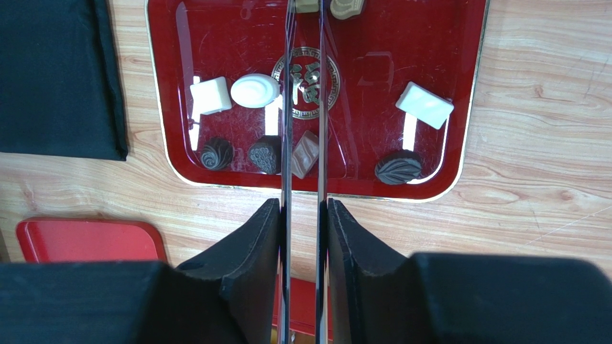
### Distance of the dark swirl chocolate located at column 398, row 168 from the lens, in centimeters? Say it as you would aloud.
twenty-four centimetres

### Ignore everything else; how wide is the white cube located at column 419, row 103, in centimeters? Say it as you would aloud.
two centimetres

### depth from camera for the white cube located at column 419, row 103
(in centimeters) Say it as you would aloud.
twenty-two centimetres

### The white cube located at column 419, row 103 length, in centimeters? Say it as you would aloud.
four centimetres

